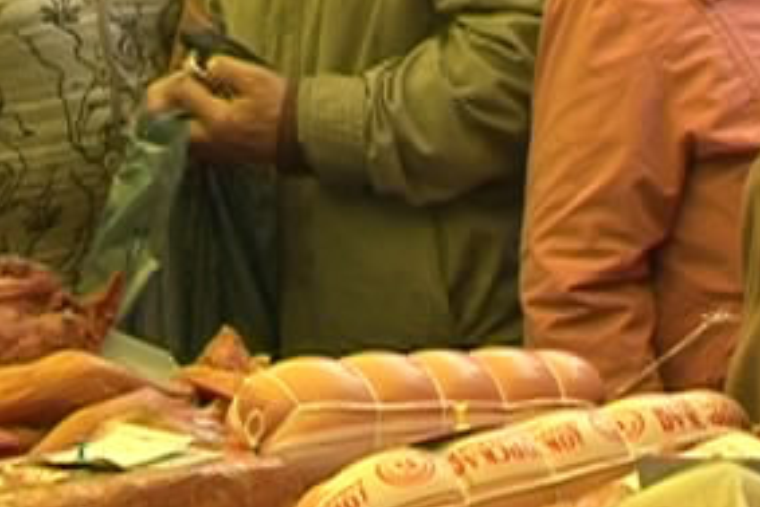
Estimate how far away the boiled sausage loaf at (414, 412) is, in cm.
182.8
